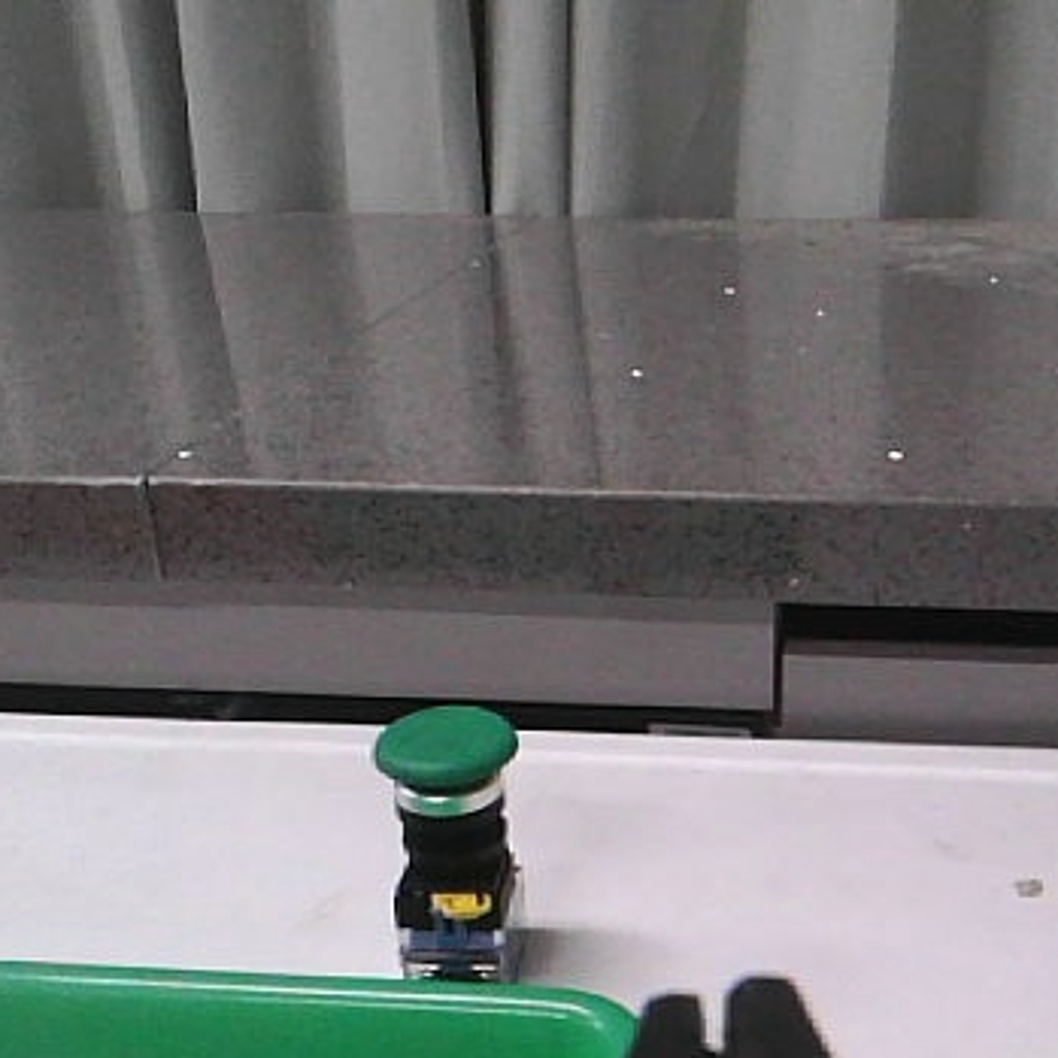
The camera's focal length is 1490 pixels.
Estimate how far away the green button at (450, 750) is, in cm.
39.7
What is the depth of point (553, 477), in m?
0.53
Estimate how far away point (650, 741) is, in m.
0.56
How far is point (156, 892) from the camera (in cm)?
47.3
